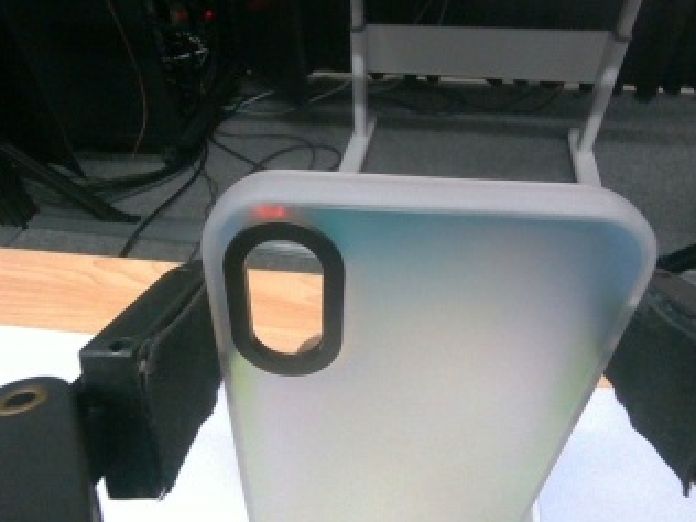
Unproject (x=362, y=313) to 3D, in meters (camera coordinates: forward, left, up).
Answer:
(0.076, -0.002, -0.008)

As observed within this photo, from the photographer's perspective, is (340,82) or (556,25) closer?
(556,25)

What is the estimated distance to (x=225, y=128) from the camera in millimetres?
1803

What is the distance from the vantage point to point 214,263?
0.072 metres

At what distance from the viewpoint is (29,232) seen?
1.448m

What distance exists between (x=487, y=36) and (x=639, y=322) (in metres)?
1.504

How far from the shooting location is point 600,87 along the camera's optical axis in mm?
1380

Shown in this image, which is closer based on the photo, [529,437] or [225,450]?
[529,437]

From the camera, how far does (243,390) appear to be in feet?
0.280

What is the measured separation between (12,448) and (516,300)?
6.8 cm

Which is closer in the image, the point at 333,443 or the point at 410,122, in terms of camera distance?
the point at 333,443

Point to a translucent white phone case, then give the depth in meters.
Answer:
(426, 368), 0.082 meters

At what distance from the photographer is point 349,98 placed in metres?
1.932

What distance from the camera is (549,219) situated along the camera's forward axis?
0.066 m

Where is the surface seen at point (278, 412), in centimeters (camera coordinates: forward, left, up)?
(8.8, 1.3, -2.8)

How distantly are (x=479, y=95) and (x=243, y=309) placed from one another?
2017 mm

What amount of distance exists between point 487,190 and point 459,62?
154.5 centimetres

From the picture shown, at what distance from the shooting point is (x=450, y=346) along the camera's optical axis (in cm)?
7.9
